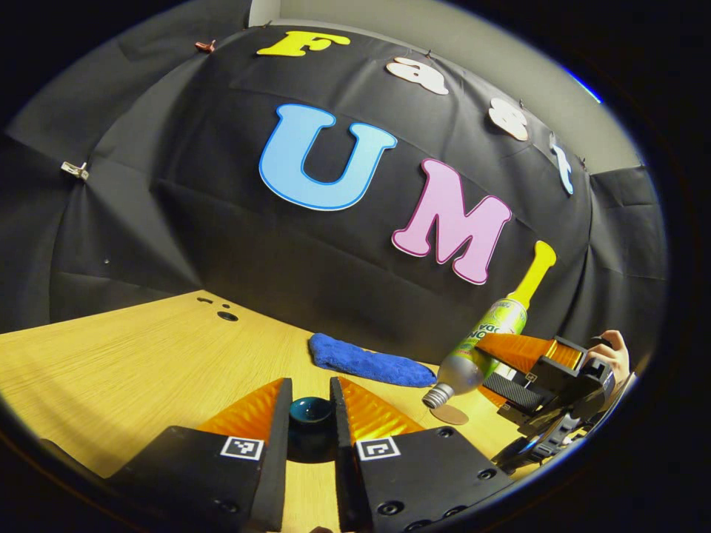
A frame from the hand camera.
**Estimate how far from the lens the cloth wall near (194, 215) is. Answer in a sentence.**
In camera coordinates, the cloth wall near (194, 215) has a depth of 51.7 cm.

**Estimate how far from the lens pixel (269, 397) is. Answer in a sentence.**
In camera coordinates, pixel (269, 397) has a depth of 10.4 cm.

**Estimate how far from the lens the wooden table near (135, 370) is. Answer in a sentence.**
In camera coordinates, the wooden table near (135, 370) has a depth of 15.7 cm.

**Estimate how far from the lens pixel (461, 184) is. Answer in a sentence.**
In camera coordinates, pixel (461, 184) has a depth of 63.9 cm.

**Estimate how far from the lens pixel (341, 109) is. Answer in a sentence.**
In camera coordinates, pixel (341, 109) has a depth of 55.0 cm.

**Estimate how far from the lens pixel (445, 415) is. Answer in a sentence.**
In camera coordinates, pixel (445, 415) has a depth of 35.1 cm.

